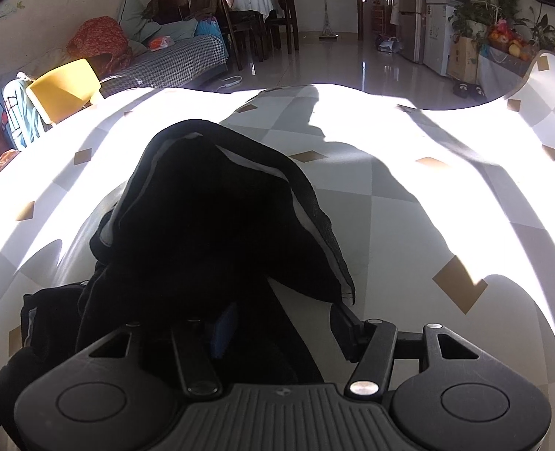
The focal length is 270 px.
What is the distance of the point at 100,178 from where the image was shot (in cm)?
46.0

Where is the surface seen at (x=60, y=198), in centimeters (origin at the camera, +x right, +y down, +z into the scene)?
(-42.8, -6.1, 41.6)

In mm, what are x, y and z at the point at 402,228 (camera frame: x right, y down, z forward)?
(119, 1, 244)

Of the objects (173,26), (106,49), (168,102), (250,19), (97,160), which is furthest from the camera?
(250,19)

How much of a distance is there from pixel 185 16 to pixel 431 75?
2.094 meters

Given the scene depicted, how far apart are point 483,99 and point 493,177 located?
170.7 cm

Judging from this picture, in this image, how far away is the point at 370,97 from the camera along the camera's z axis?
62.9cm

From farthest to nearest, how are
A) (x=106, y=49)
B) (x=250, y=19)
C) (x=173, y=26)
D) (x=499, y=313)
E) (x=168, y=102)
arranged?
(x=250, y=19)
(x=173, y=26)
(x=106, y=49)
(x=168, y=102)
(x=499, y=313)

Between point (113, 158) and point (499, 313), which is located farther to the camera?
point (113, 158)

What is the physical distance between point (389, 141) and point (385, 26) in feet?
12.761

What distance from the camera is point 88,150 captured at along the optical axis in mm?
507

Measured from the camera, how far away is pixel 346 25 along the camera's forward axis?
3.555 meters

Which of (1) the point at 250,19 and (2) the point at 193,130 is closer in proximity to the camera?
(2) the point at 193,130

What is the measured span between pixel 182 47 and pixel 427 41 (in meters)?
2.165

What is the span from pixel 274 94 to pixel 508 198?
1.803 feet

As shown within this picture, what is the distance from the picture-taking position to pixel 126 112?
0.617m

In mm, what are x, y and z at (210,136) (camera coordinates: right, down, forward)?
(-35, -46, 134)

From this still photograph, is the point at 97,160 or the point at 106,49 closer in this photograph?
the point at 97,160

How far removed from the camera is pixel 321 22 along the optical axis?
3553 millimetres

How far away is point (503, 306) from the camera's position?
0.550 feet

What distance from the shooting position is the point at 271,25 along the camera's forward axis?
7.442 ft

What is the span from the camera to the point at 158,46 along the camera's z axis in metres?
1.335

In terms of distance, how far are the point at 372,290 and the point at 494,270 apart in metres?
0.128
